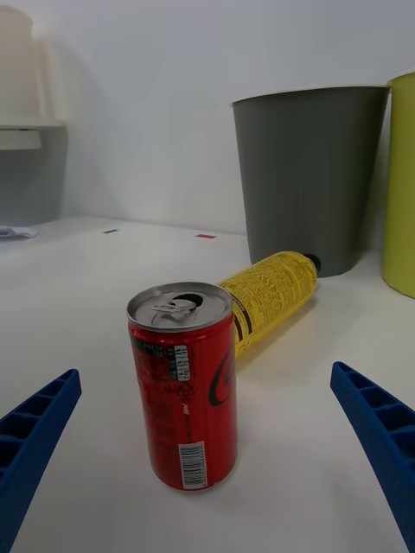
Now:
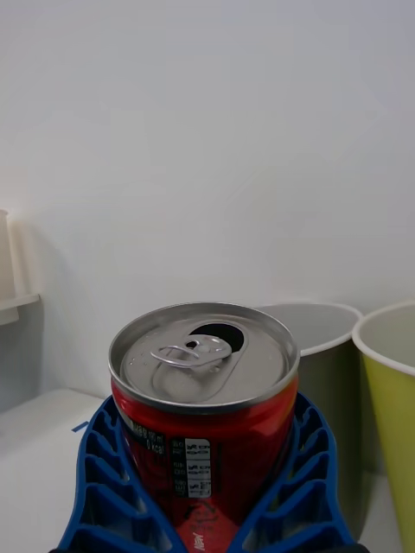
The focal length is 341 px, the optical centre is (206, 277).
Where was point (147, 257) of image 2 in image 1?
[186, 69]
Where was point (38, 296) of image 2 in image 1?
[62, 122]
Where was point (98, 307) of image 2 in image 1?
[127, 128]
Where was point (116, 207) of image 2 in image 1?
[157, 13]
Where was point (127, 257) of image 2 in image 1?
[164, 69]
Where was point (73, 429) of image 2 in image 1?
[104, 232]
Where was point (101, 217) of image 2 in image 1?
[140, 25]
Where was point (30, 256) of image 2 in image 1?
[55, 77]
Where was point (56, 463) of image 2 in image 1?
[97, 245]
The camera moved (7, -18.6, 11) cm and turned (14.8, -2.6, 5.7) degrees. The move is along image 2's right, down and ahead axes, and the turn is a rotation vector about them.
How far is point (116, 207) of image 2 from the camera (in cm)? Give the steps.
Match in image 1: (157, 13)
Lens distortion: too large to triangulate
Estimated depth ≈ 65.5 cm
